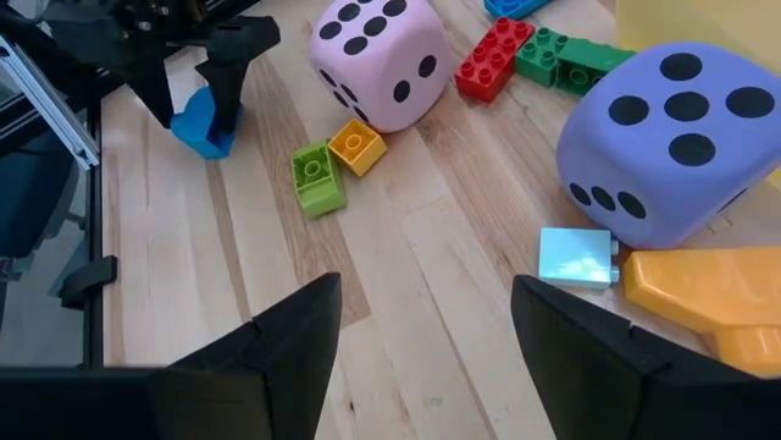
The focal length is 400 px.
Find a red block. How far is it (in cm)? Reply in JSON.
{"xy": [486, 71], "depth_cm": 29.9}
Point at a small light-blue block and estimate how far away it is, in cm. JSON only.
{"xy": [576, 249], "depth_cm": 23.2}
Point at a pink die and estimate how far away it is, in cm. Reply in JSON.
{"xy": [383, 65], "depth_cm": 26.3}
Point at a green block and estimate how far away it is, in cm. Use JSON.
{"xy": [315, 170], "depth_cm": 31.8}
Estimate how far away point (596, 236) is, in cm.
23.2
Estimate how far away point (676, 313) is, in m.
0.201
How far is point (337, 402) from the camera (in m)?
0.256
